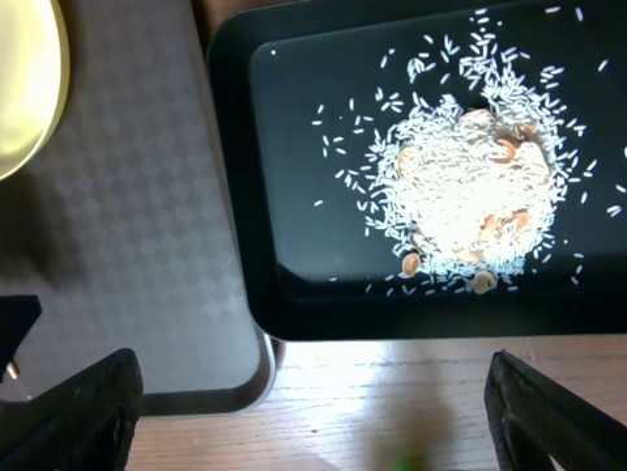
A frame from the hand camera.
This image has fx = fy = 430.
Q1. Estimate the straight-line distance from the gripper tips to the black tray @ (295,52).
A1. That's about 21.0 cm.

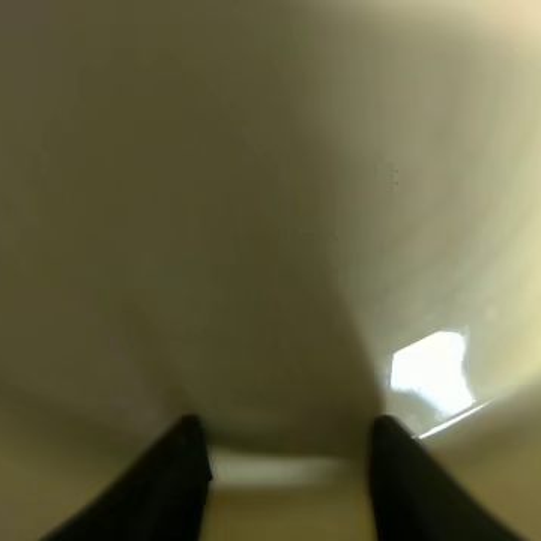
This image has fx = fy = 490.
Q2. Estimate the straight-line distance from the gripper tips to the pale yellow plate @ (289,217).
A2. That's about 4.4 cm.

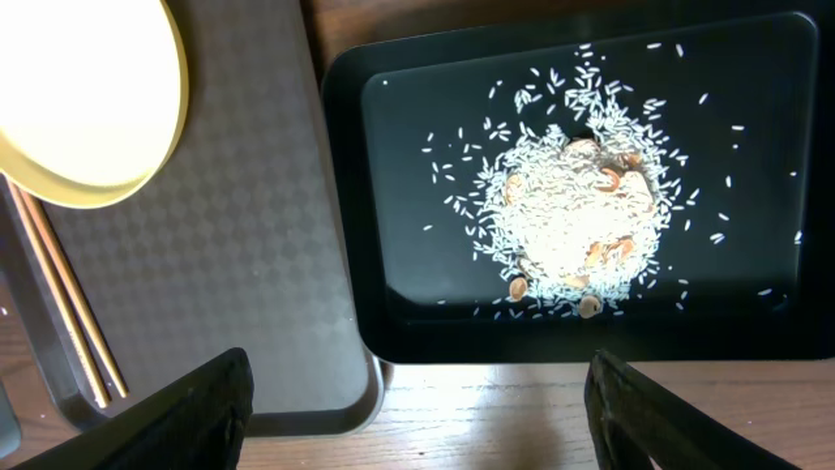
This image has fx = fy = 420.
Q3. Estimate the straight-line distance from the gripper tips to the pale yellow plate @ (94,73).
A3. That's about 32.3 cm.

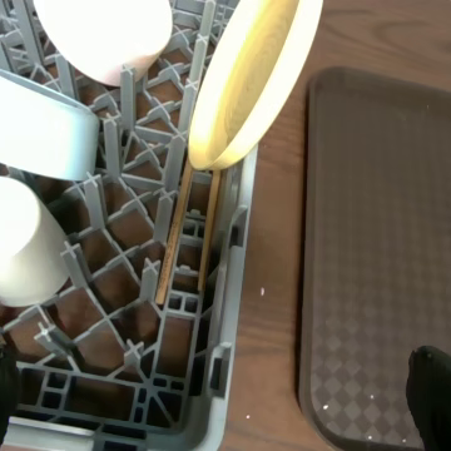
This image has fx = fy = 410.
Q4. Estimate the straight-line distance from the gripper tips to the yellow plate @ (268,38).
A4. That's about 30.9 cm.

